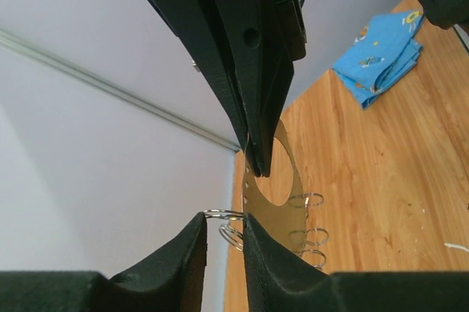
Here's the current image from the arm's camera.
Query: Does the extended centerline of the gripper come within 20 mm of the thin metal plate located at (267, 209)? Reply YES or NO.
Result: NO.
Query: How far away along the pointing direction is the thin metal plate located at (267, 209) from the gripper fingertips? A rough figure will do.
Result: Around 1 in to go.
